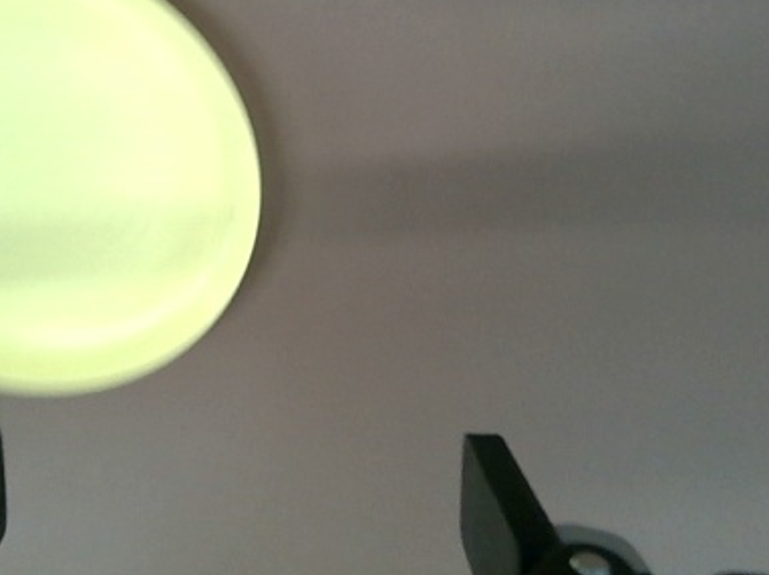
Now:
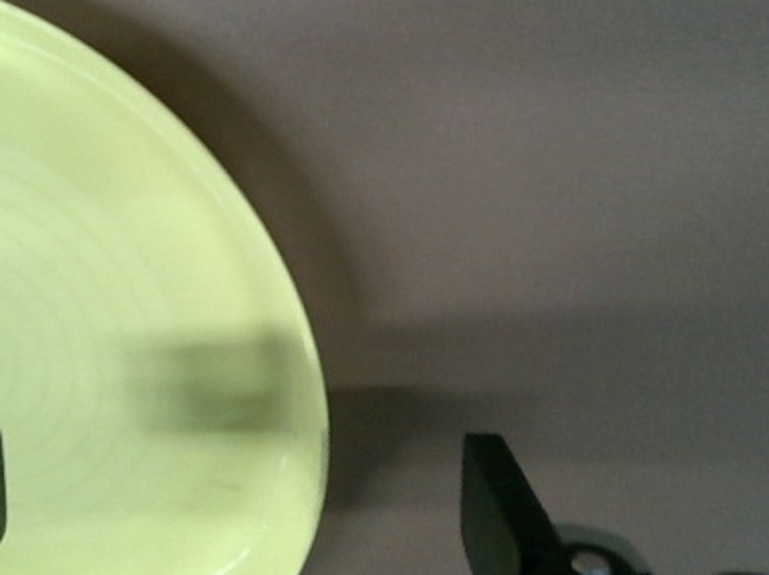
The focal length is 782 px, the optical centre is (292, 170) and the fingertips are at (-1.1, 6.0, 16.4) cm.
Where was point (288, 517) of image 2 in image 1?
[231, 261]
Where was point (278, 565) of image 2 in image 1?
[224, 287]
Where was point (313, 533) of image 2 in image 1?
[245, 267]
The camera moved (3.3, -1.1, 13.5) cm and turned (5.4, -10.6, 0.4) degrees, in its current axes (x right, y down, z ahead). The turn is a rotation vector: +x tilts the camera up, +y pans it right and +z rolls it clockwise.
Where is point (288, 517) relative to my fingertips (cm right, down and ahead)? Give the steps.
Same point in image 1: (231, 261)
Lens distortion: small
With the camera's turn undone = (231, 261) rotated by (-5.4, 10.6, -0.4) degrees = (377, 337)
Shift in y = 337 - 517 = -180 px
Pixels from centre = 337 - 170 = 167 px
Depth = (focal length * move down - pixels from centre * move ahead) / shift = (782 * (-1.1) - 167 * 13.5) / (-180) = (-860.2 - 2254.5) / (-180) = -3114.7 / (-180) = 17.3 cm
Right of the camera = (x - centre x) * depth / focal length = (288 - 292) * 17.3 / 782 = -0.1 cm
Down from the camera = (y - centre y) * depth / focal length = (517 - 170) * 17.3 / 782 = 7.7 cm
Offset = (right, down, depth) - fingertips = (-0.1, 7.7, 17.3) - (-1.1, 6.0, 16.4) = (1.0, 1.7, 0.9) cm
Between the fingers? no
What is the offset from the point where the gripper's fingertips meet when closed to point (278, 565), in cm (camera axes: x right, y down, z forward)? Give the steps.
Same point in image 1: (224, 287)
Lens distortion: small
With the camera's turn undone = (224, 287) rotated by (-5.4, 10.6, -0.4) degrees = (370, 364)
Shift in y = 364 - 565 = -201 px
Pixels from centre = 364 - 170 = 194 px
Depth = (focal length * move down - pixels from centre * move ahead) / shift = (782 * (-1.1) - 194 * 13.5) / (-201) = (-860.2 - 2619) / (-201) = -3479.2 / (-201) = 17.3 cm
Right of the camera ≈ -0.3 cm
Down from the camera ≈ 8.9 cm
Offset = (right, down, depth) - fingertips = (-0.3, 8.9, 17.3) - (-1.1, 6.0, 16.4) = (0.8, 2.9, 0.9) cm
Between the fingers? no
